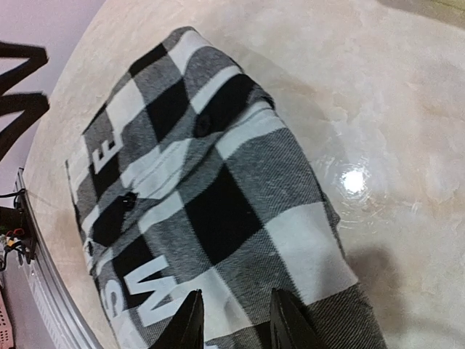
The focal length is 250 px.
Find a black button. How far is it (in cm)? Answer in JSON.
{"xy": [204, 121], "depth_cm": 13.9}
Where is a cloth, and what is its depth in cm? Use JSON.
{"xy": [197, 194], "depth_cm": 13.3}
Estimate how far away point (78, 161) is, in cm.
20.0
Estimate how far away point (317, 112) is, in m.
0.158
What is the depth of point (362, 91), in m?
0.145
